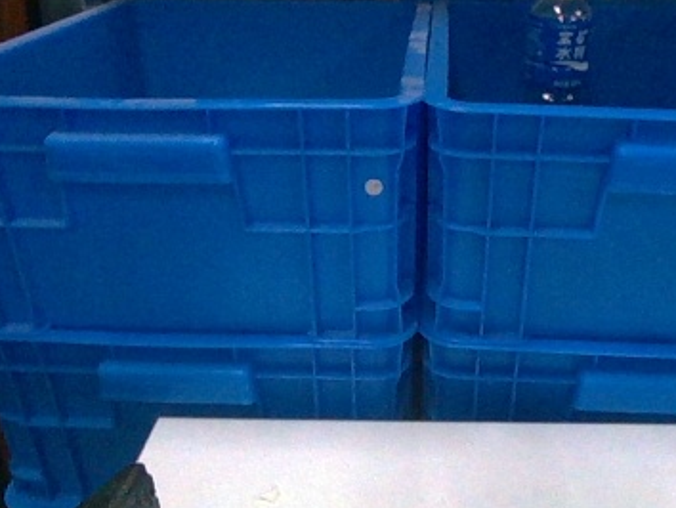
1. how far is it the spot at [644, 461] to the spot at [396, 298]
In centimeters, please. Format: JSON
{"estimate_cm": 18.6}
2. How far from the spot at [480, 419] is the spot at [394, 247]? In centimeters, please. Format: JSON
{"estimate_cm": 14.5}
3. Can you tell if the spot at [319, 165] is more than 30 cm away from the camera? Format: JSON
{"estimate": true}
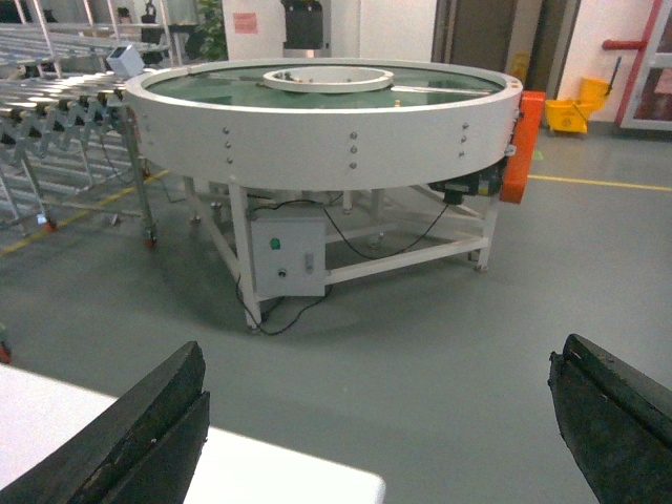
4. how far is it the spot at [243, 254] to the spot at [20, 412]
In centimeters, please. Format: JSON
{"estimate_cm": 111.4}
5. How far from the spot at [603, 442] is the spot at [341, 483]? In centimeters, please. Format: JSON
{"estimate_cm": 29.3}
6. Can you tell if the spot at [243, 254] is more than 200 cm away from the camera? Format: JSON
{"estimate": false}
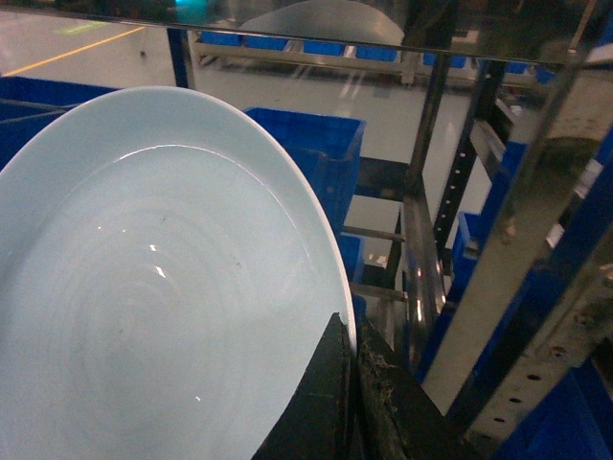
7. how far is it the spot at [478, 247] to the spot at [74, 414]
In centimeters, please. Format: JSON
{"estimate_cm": 25.8}
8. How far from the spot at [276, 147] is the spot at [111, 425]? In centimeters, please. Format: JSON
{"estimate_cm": 11.1}
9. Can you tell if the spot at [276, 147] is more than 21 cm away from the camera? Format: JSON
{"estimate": false}
